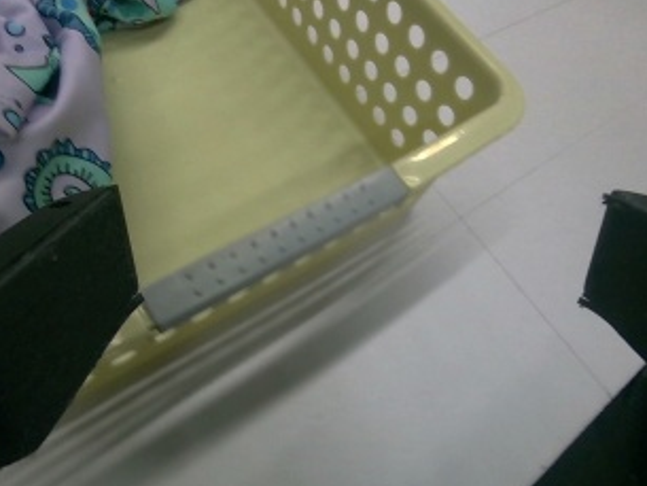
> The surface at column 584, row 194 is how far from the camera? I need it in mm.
256 mm
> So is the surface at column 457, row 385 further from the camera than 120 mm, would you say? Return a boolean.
True
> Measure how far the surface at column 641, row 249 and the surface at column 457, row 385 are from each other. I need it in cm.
13.5 cm
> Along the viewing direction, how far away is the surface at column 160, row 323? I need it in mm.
106 mm
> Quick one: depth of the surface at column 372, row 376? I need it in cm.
19.0 cm
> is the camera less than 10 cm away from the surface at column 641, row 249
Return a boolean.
True
